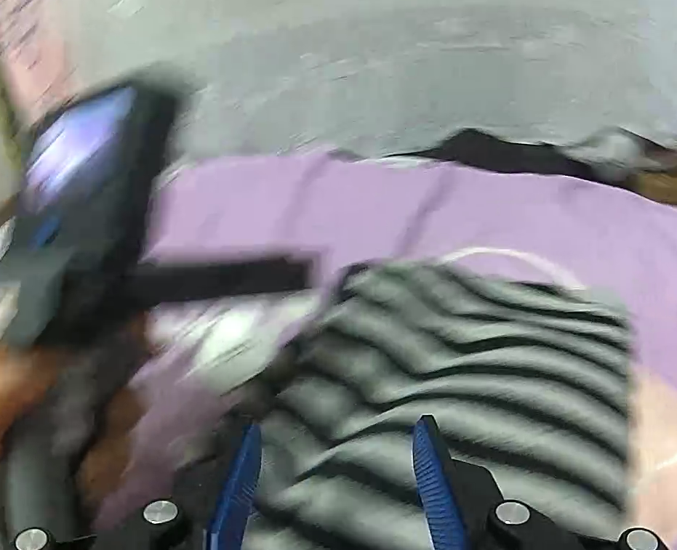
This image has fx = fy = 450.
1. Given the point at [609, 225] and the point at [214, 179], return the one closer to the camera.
the point at [609, 225]
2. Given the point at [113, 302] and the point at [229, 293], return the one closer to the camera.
the point at [113, 302]
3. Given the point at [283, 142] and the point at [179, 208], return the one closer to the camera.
the point at [179, 208]
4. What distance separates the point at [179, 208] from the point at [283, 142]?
around 24.6 cm
